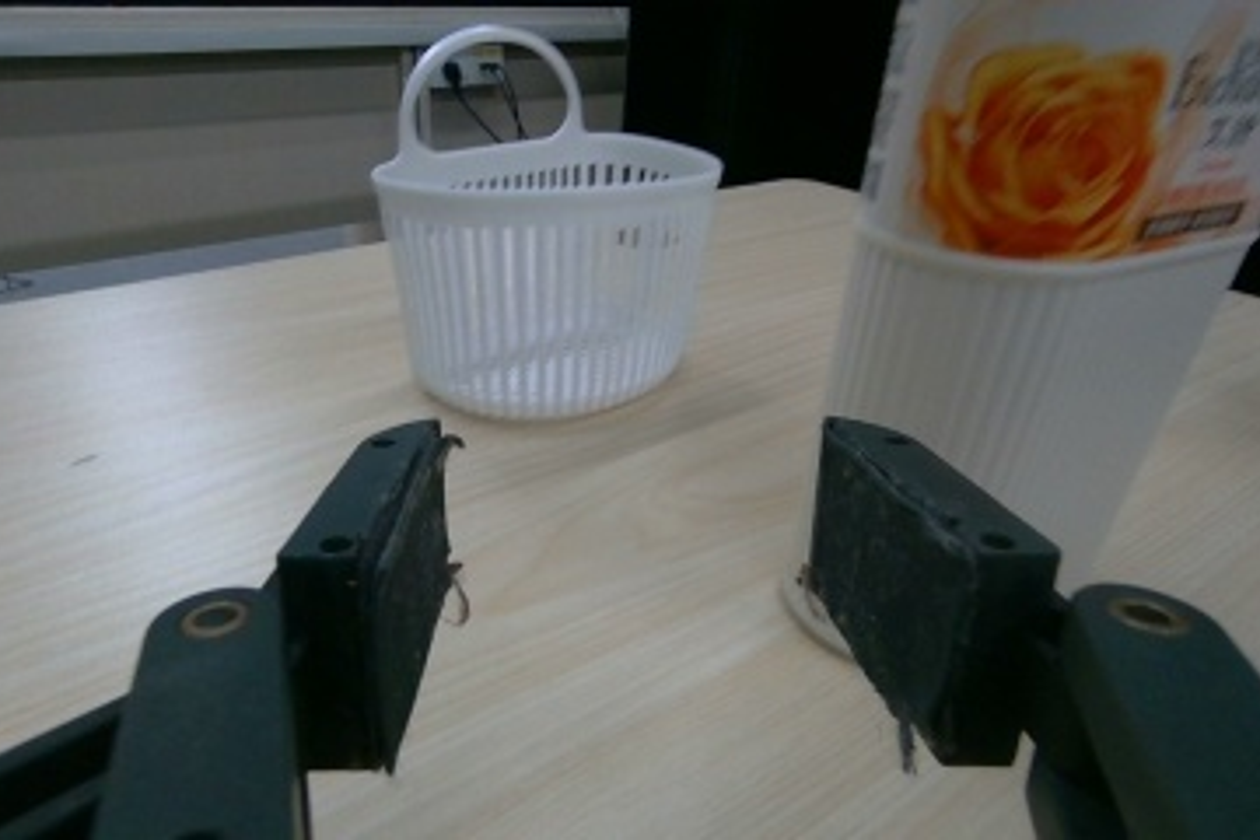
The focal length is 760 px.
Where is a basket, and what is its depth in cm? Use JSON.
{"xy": [544, 232], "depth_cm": 27.2}
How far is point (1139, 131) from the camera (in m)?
0.133
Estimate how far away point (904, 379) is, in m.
0.170
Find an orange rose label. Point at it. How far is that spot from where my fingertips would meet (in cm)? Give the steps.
Where the fingertips would meet: at (638, 471), depth ≈ 11.4 cm
Orange rose label: at (1034, 155), depth ≈ 13.6 cm
Forward = object depth − fingertip depth = 13.6 − 11.4 = 2.2 cm
Right of the fingertips ≈ 7.4 cm
Down from the fingertips ≈ -5.5 cm
Total distance = √(forward² + right² + down²) = √(2.2² + 7.4² + (-5.5)²) = 9.5 cm
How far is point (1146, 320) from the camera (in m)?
0.162
